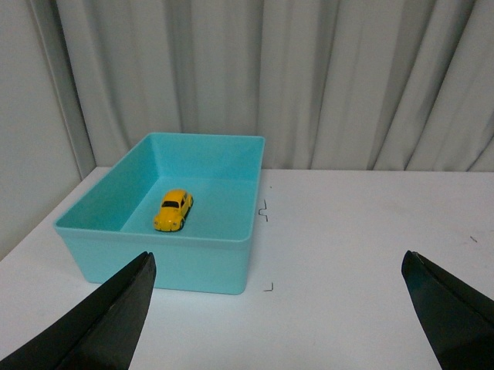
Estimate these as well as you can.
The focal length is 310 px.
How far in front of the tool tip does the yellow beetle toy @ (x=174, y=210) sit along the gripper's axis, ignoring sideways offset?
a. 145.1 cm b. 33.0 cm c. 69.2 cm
b. 33.0 cm

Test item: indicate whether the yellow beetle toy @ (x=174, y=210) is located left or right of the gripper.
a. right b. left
b. left

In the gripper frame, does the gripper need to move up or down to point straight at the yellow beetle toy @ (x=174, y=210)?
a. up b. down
b. down

